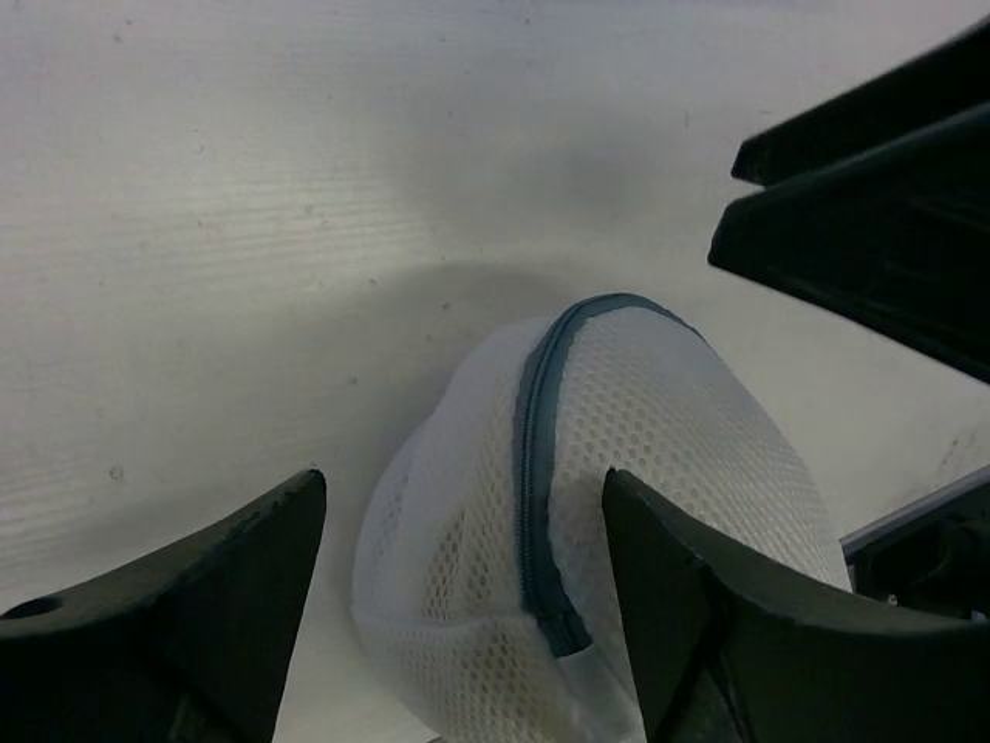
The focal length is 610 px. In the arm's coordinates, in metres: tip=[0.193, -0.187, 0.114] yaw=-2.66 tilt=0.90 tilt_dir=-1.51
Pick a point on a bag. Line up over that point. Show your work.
Bag: at (486, 607)
Going straight down, the gripper lands at: (359, 425)
Error right in the image ≈ 0.003 m
Error up in the image ≈ -0.033 m
Image right, in the arm's axes = (cos(yaw), sin(yaw)) = (cos(-2.66), sin(-2.66)) = (-0.886, -0.463)
Image up, in the arm's axes = (-sin(yaw), cos(yaw)) = (0.463, -0.886)
Move = error right × image right + error up × image up = 0.003 × (-0.886, -0.463) + (-0.033) × (0.463, -0.886) = (-0.018, 0.028) m
New position = tip + move = (0.193, -0.187) + (-0.018, 0.028) = (0.175, -0.159) m
Length of the move = √((-0.018)² + 0.028²) = 0.033 m
Lined up already (within 0.02 m)? 0.033 ≥ 0.02, so no
